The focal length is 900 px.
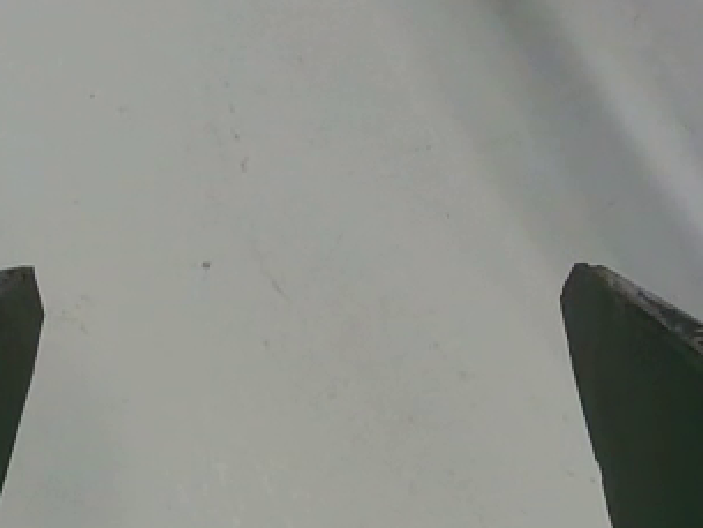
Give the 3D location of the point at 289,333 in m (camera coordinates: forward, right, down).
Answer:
(0.435, -0.030, 0.032)

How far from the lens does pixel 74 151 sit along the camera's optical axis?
414 mm

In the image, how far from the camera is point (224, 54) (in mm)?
466

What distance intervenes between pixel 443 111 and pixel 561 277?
0.115 m

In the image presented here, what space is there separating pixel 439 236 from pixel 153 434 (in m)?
0.186

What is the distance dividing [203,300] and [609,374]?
1.012 feet

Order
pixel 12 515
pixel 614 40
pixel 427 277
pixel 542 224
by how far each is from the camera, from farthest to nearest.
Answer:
1. pixel 614 40
2. pixel 542 224
3. pixel 427 277
4. pixel 12 515

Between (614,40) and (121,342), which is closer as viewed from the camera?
(121,342)

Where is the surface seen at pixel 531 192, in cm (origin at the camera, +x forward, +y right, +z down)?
(52.9, 10.4, -4.3)

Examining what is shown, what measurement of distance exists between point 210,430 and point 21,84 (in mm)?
183

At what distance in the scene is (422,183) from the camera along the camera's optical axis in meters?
0.496

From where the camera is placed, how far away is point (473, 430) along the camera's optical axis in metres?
0.464

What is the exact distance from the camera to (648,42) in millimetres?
619

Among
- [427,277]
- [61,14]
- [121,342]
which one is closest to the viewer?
[121,342]

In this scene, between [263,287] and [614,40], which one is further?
[614,40]

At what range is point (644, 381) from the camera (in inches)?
4.64

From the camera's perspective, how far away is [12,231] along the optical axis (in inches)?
15.38

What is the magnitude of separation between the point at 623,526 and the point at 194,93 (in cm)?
36.5

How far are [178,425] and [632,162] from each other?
336mm

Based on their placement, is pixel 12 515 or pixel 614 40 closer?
pixel 12 515

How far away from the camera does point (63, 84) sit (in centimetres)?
42.1

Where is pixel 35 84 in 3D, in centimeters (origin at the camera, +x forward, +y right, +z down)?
(41.5, -15.0, -8.5)

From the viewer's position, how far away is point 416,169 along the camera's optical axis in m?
0.498
